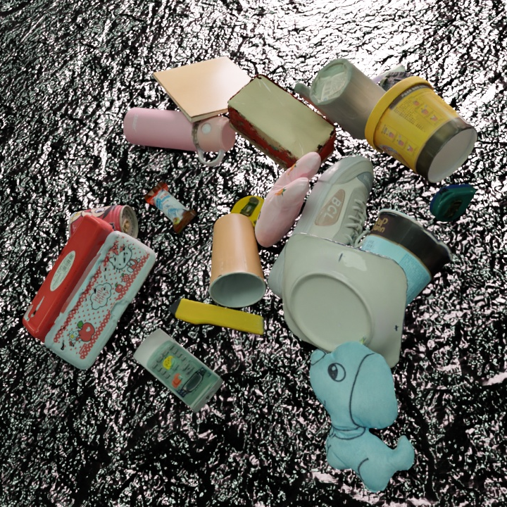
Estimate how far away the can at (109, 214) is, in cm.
103.6
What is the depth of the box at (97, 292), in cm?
95.0
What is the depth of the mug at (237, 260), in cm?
91.8
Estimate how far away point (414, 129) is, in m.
0.854
